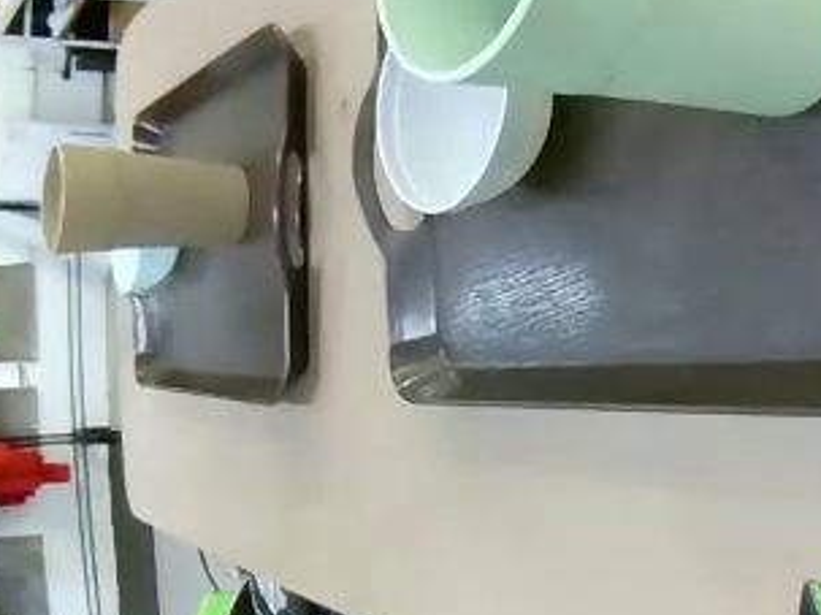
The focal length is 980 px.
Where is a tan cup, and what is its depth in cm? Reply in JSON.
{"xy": [107, 196], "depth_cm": 68.8}
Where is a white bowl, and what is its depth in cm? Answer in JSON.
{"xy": [456, 142], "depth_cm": 51.0}
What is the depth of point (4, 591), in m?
3.919
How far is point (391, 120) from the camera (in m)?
0.511
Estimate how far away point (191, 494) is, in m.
0.941
